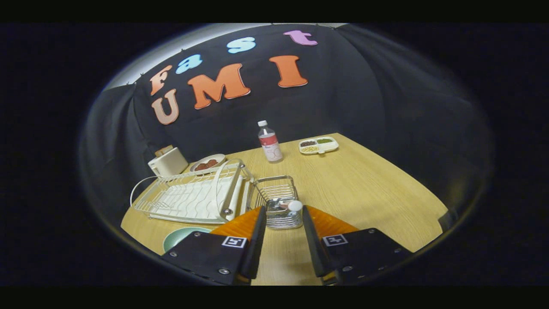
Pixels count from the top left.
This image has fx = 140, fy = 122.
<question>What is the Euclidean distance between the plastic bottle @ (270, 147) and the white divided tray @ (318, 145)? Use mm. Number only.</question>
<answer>205</answer>
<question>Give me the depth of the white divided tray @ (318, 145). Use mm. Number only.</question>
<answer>558</answer>
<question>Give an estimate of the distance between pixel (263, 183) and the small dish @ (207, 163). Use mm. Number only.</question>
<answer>365</answer>
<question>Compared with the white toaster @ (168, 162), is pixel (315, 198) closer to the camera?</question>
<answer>Yep.</answer>
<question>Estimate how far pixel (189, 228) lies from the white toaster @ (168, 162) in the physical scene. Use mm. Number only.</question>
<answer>500</answer>
